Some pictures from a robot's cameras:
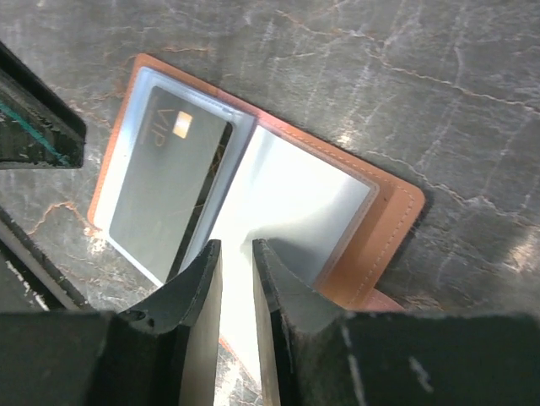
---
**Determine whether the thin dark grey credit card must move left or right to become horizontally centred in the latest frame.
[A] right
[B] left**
[A]

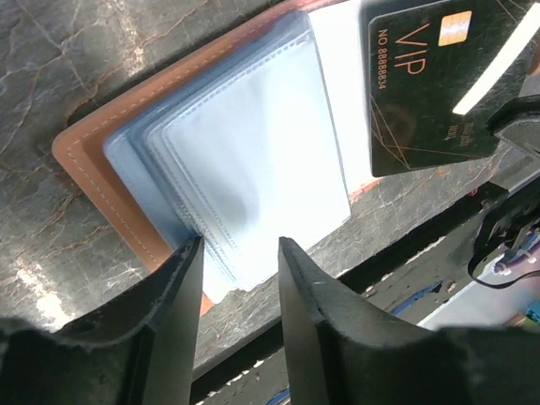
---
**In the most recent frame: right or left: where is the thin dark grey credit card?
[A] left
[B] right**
[B]

